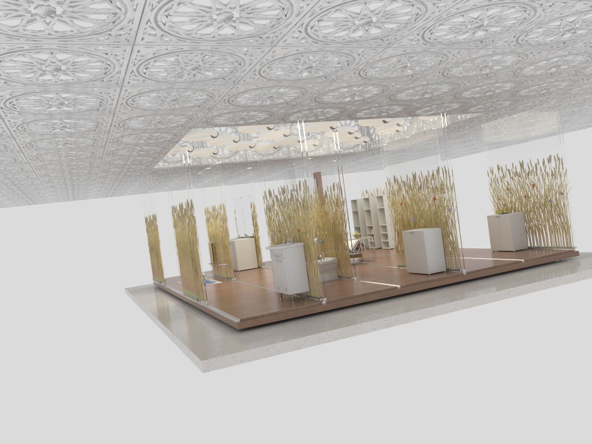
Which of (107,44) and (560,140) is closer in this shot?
(107,44)

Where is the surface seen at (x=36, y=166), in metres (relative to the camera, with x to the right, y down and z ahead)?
(-4.92, -1.06, 9.70)

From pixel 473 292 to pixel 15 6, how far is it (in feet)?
20.6

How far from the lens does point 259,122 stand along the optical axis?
27.0ft

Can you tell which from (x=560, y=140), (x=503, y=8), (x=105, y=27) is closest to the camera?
(x=105, y=27)

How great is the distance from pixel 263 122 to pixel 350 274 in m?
2.97

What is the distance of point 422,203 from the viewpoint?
8.79 meters

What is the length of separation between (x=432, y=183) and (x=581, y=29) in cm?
343

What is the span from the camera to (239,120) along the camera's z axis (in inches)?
310

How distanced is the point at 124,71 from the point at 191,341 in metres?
3.35

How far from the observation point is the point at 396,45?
5.14 metres

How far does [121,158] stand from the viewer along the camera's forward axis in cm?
1003

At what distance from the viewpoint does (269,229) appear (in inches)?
340

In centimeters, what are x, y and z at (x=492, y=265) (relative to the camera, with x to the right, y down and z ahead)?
(322, 72, 841)

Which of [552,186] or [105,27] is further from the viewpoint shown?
[552,186]

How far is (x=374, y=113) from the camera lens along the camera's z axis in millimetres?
8737

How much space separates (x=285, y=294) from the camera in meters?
8.23

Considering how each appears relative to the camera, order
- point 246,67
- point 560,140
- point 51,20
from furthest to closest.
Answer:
point 560,140 → point 246,67 → point 51,20

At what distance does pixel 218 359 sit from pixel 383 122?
736cm

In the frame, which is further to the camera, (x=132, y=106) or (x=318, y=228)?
(x=318, y=228)

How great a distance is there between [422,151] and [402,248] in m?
1.90

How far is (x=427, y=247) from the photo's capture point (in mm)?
8291

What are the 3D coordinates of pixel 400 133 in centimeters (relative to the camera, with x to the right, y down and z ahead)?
(185, -157, 911)
